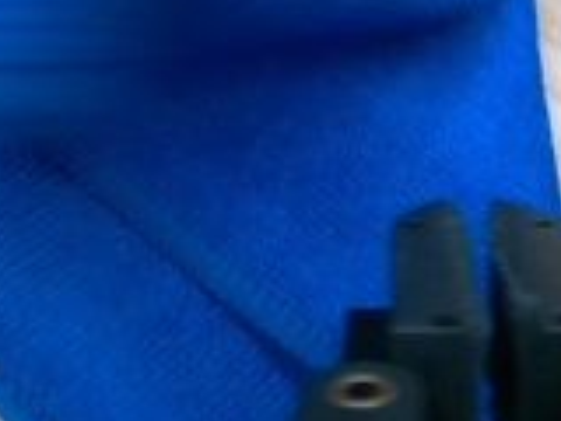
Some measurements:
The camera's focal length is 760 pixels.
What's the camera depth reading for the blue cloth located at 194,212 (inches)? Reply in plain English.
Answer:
The distance from the camera to the blue cloth located at 194,212 comes out to 5.6in.
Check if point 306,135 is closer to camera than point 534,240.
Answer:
no
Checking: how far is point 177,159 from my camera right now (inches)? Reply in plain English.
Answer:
Judging by eye, point 177,159 is 5.9in from the camera.
